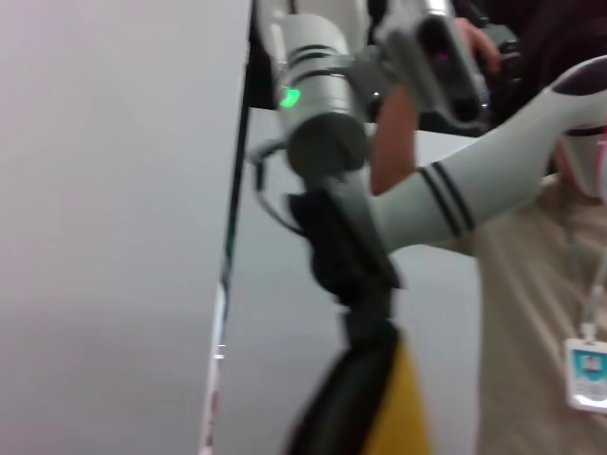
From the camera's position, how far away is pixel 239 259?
1.40 m

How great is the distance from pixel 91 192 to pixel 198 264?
0.19 metres

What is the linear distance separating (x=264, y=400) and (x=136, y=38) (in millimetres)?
839

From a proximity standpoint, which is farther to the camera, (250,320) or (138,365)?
(250,320)

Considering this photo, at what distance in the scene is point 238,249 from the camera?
4.612 ft

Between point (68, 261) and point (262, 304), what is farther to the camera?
point (262, 304)

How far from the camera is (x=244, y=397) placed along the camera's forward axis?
52.65 inches

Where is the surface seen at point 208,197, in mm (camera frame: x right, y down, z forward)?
(-139, -52, 899)

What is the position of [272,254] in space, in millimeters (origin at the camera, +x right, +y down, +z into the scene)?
(-61, 59, 1420)

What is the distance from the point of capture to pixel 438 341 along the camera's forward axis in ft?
4.70

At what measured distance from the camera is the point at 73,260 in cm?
84.2

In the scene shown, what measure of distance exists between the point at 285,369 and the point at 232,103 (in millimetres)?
695

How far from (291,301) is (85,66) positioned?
73.1cm

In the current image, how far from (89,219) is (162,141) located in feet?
0.53

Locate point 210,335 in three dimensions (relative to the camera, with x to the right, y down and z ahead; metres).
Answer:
(-0.130, 0.156, 0.862)

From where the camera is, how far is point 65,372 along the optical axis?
0.81 metres

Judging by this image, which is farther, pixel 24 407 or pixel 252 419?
pixel 252 419

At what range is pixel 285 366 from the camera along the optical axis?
137.1 cm

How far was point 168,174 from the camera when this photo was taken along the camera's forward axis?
35.14 inches

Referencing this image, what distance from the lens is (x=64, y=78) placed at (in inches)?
34.84

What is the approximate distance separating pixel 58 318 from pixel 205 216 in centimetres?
25.4
